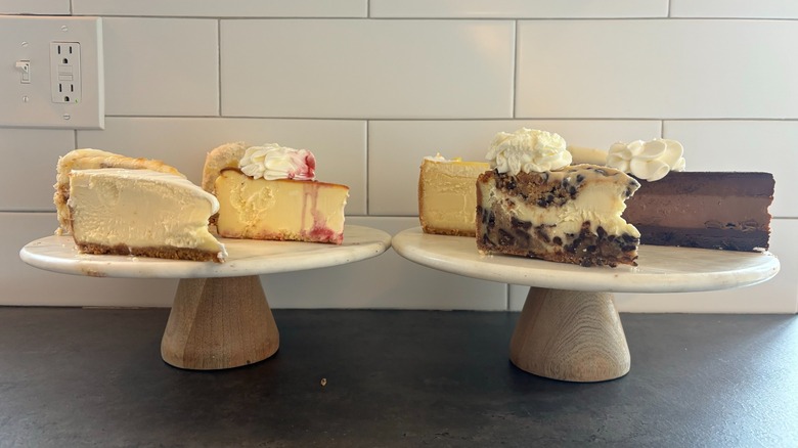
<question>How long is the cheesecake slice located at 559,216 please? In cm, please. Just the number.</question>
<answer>12.3</answer>
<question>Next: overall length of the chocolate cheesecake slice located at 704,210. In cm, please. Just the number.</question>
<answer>12.2</answer>
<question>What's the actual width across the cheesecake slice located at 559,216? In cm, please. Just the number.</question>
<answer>7.0</answer>
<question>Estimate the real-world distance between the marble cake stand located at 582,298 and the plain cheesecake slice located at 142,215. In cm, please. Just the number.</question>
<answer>34.0</answer>
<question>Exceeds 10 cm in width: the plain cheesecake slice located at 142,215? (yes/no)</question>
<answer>No.</answer>
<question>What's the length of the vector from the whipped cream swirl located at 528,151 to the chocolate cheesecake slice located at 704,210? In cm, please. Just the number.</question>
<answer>18.0</answer>
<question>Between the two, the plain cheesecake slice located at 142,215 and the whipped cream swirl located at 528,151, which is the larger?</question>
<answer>plain cheesecake slice</answer>
